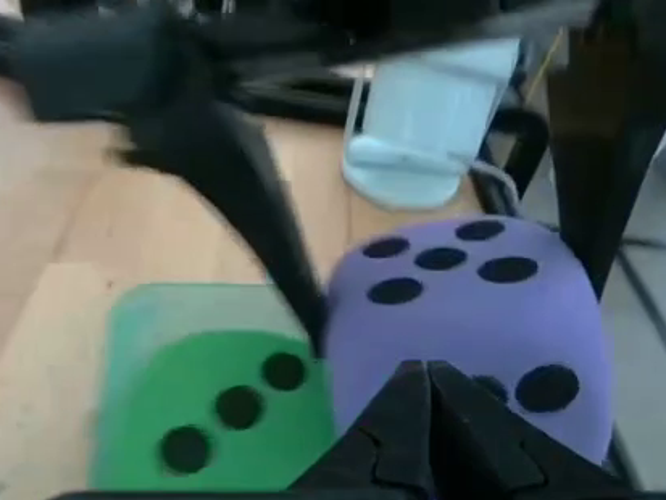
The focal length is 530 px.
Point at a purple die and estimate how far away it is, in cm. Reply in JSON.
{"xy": [460, 291], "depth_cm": 14.7}
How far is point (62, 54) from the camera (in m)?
0.106
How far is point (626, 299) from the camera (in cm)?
178.2
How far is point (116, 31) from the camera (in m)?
0.106
